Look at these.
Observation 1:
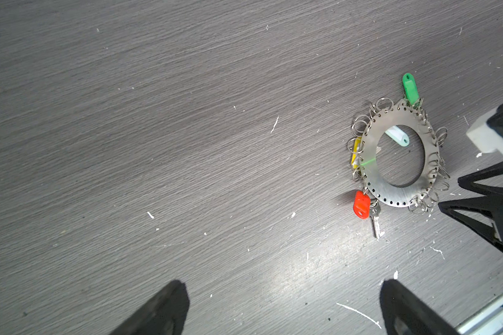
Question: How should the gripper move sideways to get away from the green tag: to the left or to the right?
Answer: left

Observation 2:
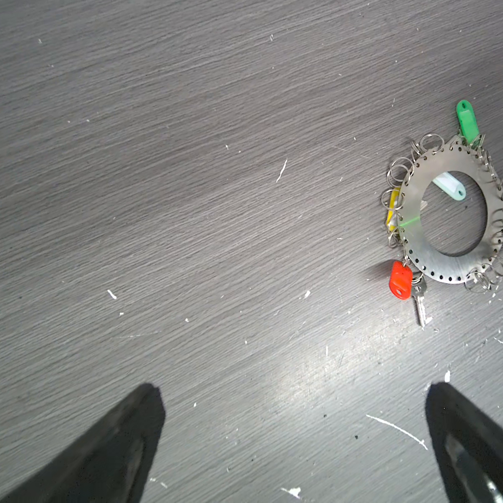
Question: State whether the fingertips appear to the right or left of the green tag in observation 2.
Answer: left

